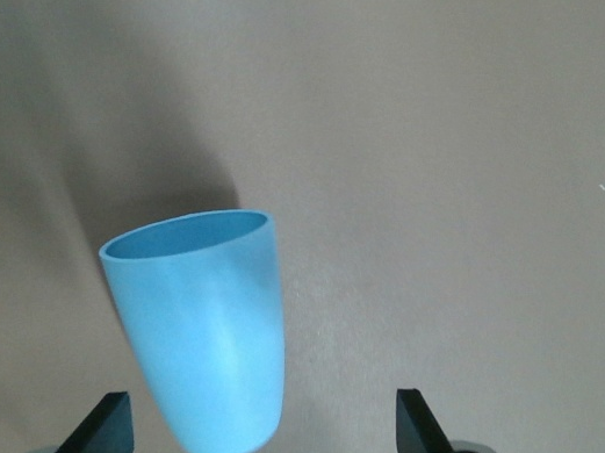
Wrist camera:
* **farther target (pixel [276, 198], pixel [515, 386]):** Pixel [515, 386]
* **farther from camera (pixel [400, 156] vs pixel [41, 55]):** Pixel [400, 156]
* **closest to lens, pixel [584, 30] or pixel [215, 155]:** Pixel [215, 155]
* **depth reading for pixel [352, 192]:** 26.3 centimeters
